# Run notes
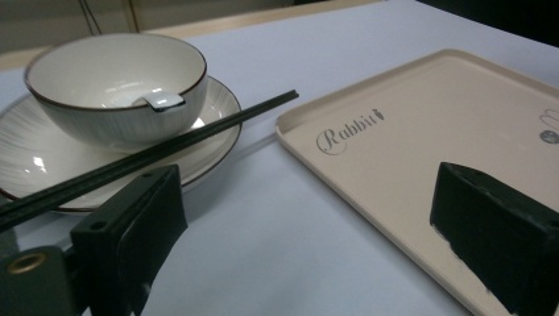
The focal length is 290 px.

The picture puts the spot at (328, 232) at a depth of 20.7 cm.
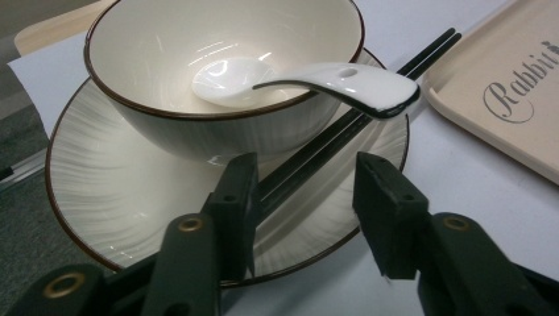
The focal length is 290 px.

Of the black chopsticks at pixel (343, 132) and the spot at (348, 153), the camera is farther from the spot at (348, 153).
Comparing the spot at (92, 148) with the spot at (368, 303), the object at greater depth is the spot at (92, 148).
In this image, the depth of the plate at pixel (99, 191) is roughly 14.1 cm.
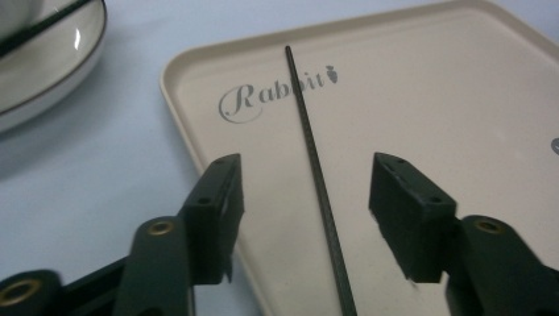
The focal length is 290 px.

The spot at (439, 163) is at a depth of 19.5 cm.
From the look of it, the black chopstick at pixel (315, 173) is 17.3 cm from the camera.
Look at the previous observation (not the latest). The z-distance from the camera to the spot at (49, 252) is 80.3 cm.
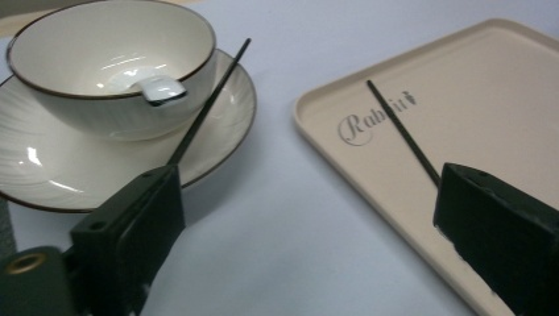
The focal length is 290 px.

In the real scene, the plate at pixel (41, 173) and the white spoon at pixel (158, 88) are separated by 12.1 cm, point to point.
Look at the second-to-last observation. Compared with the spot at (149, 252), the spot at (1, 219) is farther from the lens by 7.4 cm.
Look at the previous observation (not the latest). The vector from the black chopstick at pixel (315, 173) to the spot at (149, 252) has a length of 12.3 cm.
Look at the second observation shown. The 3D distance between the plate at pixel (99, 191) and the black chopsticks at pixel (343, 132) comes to 12.3 cm.
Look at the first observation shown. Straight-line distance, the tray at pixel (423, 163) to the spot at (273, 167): 14.1 cm.
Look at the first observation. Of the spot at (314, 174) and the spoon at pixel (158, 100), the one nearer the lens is the spoon at pixel (158, 100).
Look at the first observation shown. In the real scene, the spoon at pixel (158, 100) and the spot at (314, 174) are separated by 13.8 cm, point to point.
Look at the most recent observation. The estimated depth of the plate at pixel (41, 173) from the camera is 18.5 cm.
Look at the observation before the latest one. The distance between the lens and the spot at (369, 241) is 15.6 cm.
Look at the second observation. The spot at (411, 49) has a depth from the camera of 22.2 cm.
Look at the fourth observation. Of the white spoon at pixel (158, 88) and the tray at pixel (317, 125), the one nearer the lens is the white spoon.
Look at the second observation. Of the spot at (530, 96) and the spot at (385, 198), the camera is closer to the spot at (385, 198).
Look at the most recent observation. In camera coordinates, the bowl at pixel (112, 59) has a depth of 21.5 cm.
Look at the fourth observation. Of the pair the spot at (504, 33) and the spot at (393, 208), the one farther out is the spot at (504, 33).
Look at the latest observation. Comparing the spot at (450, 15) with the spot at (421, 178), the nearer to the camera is the spot at (421, 178).
